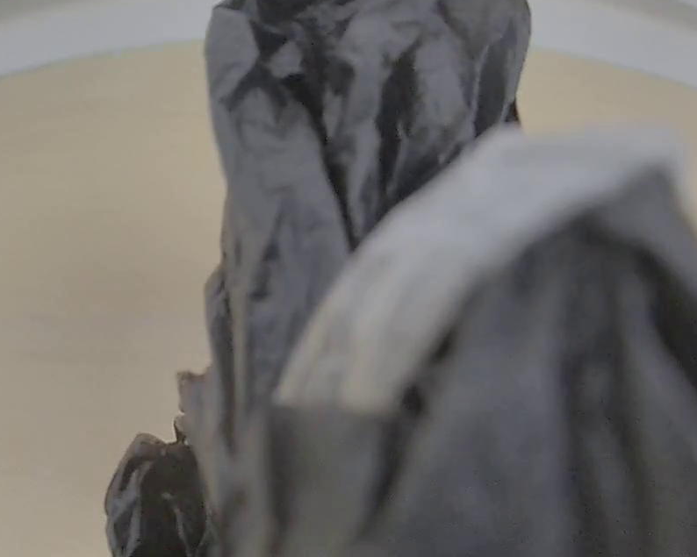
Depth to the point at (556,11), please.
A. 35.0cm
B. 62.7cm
A.
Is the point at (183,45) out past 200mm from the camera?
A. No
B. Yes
B.
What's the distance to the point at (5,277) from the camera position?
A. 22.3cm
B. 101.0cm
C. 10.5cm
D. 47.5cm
A.
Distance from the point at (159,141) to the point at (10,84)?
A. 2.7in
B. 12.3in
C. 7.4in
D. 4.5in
C.
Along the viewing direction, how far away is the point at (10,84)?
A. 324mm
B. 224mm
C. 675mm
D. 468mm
A.
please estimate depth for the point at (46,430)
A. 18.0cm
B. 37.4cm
A.
